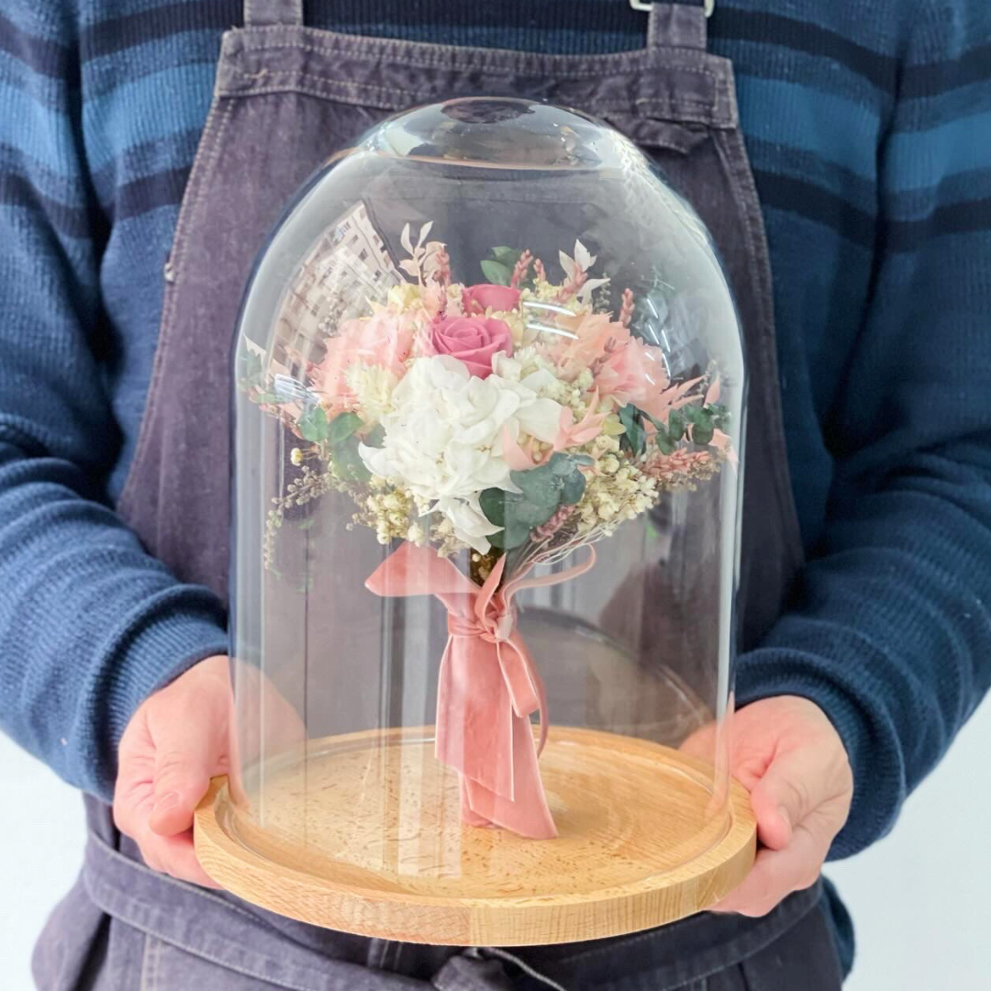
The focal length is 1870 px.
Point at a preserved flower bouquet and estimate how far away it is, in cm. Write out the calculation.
Location: (493, 466)
Opposite edges: (487, 822), (497, 248)
Span in the image = √((497 - 487)² + (822 - 248)²) = 574 px
Actual span ≈ 21.5 cm
Depth = focal length · actual span / span in the image = 1870 · 21.5 / 574 = 70.0 cm
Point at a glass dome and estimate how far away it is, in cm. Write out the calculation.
Location: (486, 521)
Opposite edges: (481, 931), (498, 99)
Span in the image = √((498 - 481)² + (931 - 99)²) = 832 px
Actual span ≈ 32.9 cm
Depth = focal length · actual span / span in the image = 1870 · 32.9 / 832 = 73.9 cm
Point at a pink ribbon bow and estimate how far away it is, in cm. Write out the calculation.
Location: (484, 688)
Opposite edges: (433, 551), (522, 833)
Span in the image = √((522 - 433)² + (833 - 551)²) = 296 px
Actual span ≈ 11.5 cm
Depth = focal length · actual span / span in the image = 1870 · 11.5 / 296 = 72.7 cm
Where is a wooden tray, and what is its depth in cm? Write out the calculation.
Location: (475, 877)
Opposite edges: (198, 841), (753, 841)
Span in the image = 753 - 198 = 555 px
Actual span ≈ 21.0 cm
Depth = focal length · actual span / span in the image = 1870 · 21.0 / 555 = 70.8 cm
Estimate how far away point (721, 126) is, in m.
0.888
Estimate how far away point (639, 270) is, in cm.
74.2
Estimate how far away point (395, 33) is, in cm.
87.6
